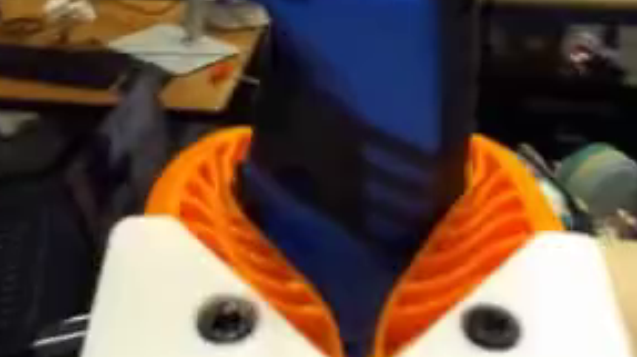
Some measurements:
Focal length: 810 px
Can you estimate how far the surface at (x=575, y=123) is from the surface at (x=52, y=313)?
2.05 m.

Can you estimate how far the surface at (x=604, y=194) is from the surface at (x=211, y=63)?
0.90 m.

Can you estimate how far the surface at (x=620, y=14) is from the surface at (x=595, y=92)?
0.26 m.

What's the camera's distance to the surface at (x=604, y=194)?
1.25 m.

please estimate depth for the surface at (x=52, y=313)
0.89 m.

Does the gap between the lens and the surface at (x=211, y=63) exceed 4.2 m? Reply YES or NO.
NO.

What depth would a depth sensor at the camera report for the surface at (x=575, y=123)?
2.58 m.

